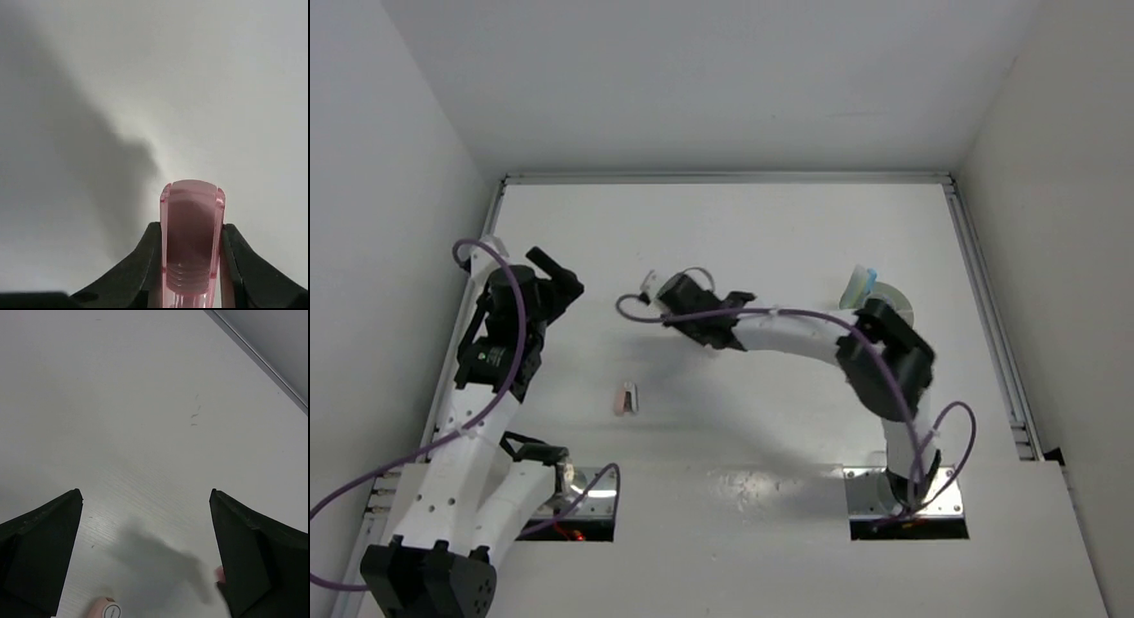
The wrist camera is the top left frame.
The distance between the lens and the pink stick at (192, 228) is 152 mm.
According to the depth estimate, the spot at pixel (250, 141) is 211 mm from the camera.
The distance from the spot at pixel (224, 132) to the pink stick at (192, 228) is 75 mm.
